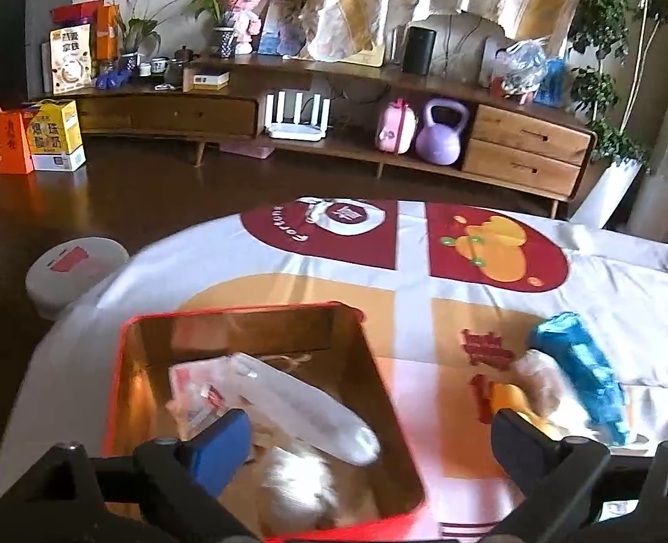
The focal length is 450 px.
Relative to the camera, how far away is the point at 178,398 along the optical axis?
1.030ft

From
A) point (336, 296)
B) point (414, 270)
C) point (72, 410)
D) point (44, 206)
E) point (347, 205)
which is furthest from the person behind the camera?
point (44, 206)

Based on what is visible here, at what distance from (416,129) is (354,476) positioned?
1.672m

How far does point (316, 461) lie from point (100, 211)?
5.246 ft

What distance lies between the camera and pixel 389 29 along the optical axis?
5.436ft

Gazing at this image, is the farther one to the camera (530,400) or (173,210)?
(173,210)

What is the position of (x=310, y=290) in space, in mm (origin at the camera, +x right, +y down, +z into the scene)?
(-25, 20, 467)

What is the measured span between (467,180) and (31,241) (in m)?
1.787

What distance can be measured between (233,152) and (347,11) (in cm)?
80.4

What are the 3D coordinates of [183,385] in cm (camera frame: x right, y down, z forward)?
(-11.8, 8.6, 32.6)

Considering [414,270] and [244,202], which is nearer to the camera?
[414,270]

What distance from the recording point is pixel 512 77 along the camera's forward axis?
5.261 ft

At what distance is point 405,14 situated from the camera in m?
1.588

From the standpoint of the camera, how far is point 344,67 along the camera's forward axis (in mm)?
1706

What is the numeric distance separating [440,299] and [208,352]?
25.4 centimetres

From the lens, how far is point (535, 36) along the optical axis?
1.547 meters

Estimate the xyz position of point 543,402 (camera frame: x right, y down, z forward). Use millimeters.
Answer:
(166, 103, 319)

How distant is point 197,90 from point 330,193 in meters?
0.705

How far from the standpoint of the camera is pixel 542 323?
1.392 ft

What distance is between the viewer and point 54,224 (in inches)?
57.01

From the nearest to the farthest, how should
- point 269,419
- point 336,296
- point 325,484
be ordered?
point 325,484 → point 269,419 → point 336,296

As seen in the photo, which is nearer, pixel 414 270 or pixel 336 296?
pixel 336 296

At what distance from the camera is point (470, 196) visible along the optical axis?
180.3 centimetres
